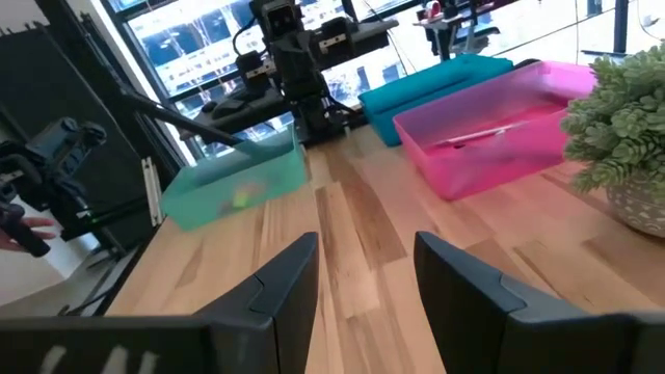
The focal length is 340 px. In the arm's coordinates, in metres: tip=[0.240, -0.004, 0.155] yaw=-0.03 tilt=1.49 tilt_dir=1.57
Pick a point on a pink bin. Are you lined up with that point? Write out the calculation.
Pink bin: at (470, 155)
Spot straight below the gripper: below the picture
Error right in the picture ≈ 0.103 m
Error up in the picture ≈ 0.259 m
Picture right, in the arm's axes = (cos(yaw), sin(yaw)) = (cos(-0.03), sin(-0.03)) = (1.000, -0.030)
Picture up, in the arm's axes = (-sin(yaw), cos(yaw)) = (0.030, 1.000)
Move = error right × picture right + error up × picture up = 0.103 × (1.000, -0.030) + 0.259 × (0.030, 1.000) = (0.111, 0.256) m
New position = tip + move = (0.240, -0.004) + (0.111, 0.256) = (0.351, 0.252) m
Distance to move = √(0.111² + 0.256²) = 0.279 m
Lined up (within 0.02 m)? 0.279 ≥ 0.02, so no
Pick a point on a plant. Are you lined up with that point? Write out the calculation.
Plant: at (613, 124)
Spot straight below the gripper: below the picture
Error right in the picture ≈ 0.171 m
Error up in the picture ≈ 0.139 m
Picture right, in the arm's axes = (cos(yaw), sin(yaw)) = (cos(-0.03), sin(-0.03)) = (1.000, -0.030)
Picture up, in the arm's axes = (-sin(yaw), cos(yaw)) = (0.030, 1.000)
Move = error right × picture right + error up × picture up = 0.171 × (1.000, -0.030) + 0.139 × (0.030, 1.000) = (0.175, 0.134) m
New position = tip + move = (0.240, -0.004) + (0.175, 0.134) = (0.415, 0.130) m
Distance to move = √(0.175² + 0.134²) = 0.220 m
Lined up (within 0.02 m)? 0.220 ≥ 0.02, so no
